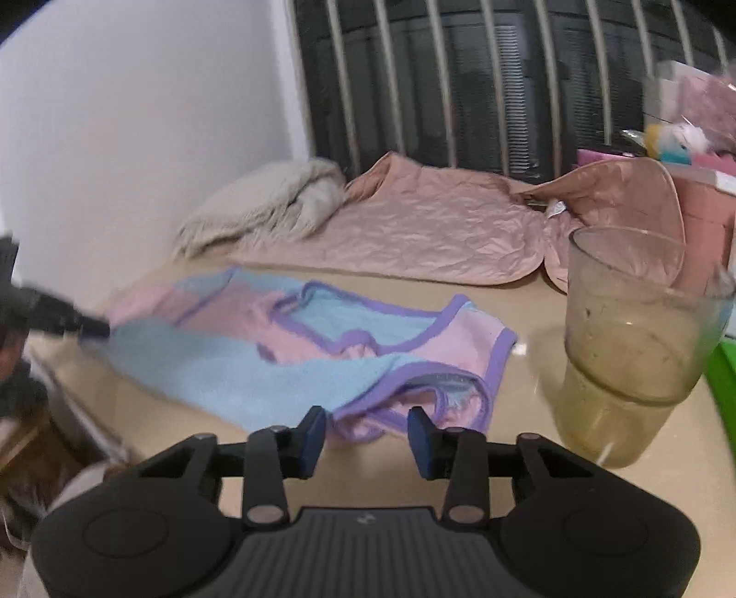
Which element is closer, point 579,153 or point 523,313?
point 523,313

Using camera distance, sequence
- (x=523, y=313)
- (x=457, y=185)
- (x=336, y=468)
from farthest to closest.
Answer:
(x=457, y=185), (x=523, y=313), (x=336, y=468)

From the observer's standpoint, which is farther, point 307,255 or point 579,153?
point 579,153

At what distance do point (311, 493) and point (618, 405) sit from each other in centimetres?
15.2

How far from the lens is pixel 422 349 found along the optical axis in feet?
0.806

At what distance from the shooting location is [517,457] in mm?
83

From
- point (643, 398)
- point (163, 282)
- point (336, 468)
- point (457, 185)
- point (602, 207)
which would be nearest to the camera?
point (643, 398)

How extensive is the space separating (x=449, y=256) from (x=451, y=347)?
189 millimetres

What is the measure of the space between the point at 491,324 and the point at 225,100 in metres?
0.886

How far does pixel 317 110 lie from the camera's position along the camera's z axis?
844 millimetres

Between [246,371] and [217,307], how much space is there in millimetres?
168

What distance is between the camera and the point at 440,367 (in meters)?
0.187

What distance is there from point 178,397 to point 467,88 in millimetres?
871

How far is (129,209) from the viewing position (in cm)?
54.2

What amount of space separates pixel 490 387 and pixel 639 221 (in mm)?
319

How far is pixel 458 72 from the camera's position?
25.28 inches

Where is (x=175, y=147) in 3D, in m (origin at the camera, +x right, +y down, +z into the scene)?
(-0.442, -0.422, 0.602)

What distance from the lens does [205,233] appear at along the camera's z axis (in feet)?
1.925

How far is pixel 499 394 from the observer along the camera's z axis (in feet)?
0.662

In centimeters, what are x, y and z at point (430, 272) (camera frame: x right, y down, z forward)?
(6.7, -6.6, 36.5)

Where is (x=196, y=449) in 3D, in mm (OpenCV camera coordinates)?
(-46, 31, 79)

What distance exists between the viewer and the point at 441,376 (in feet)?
0.626

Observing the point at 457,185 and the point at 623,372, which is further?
the point at 457,185
